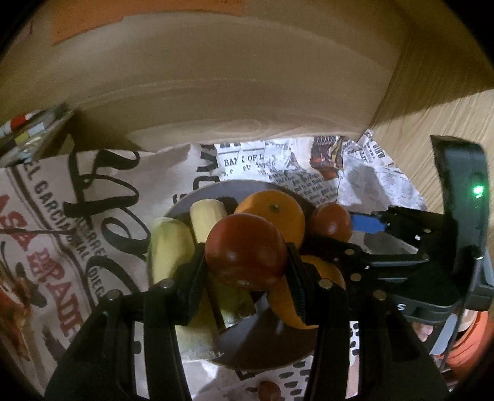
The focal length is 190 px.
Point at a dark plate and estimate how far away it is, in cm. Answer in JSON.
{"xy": [261, 343], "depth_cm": 12.0}
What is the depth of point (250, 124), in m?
0.244
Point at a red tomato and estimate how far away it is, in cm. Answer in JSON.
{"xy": [246, 250], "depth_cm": 8.8}
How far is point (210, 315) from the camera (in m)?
0.105
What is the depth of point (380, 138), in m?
0.307
